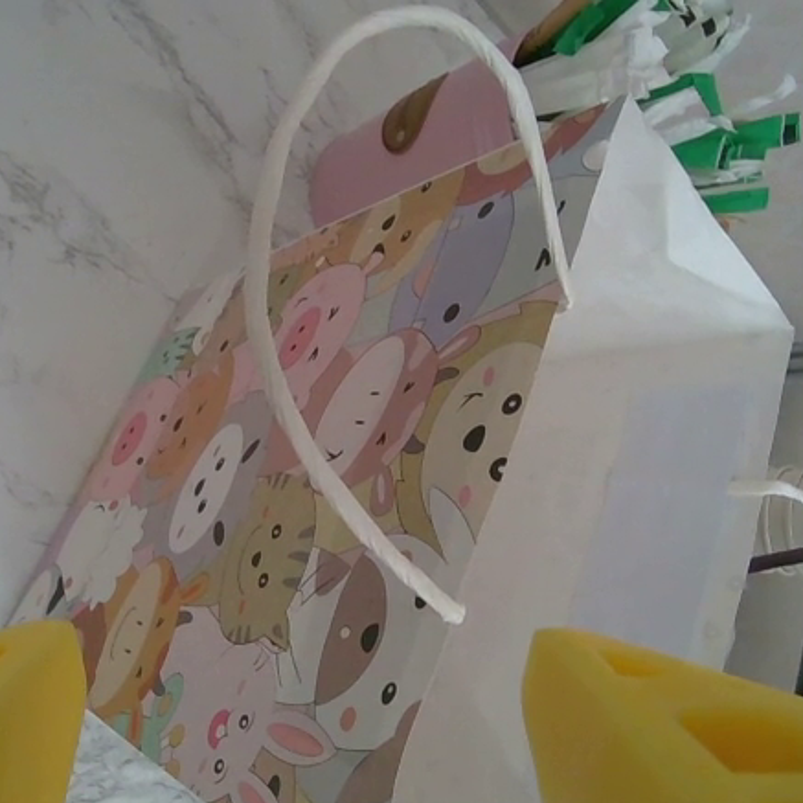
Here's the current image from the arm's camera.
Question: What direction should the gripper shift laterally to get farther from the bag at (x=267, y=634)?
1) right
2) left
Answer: 1) right

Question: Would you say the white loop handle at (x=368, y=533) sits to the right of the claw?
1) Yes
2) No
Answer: 1) Yes

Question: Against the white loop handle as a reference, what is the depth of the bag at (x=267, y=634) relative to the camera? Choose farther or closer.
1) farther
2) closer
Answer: 1) farther

